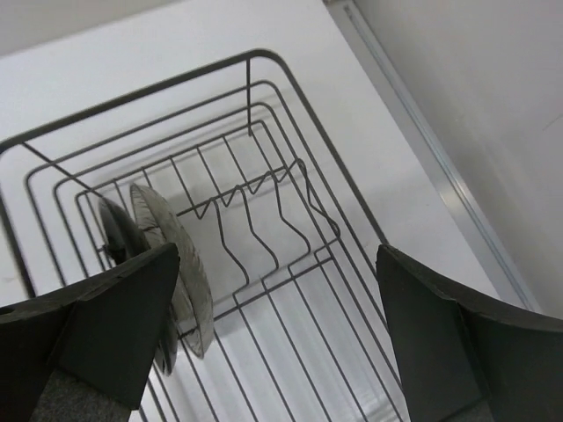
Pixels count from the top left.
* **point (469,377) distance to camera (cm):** 7.2
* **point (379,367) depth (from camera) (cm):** 35.4
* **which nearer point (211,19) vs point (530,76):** point (530,76)
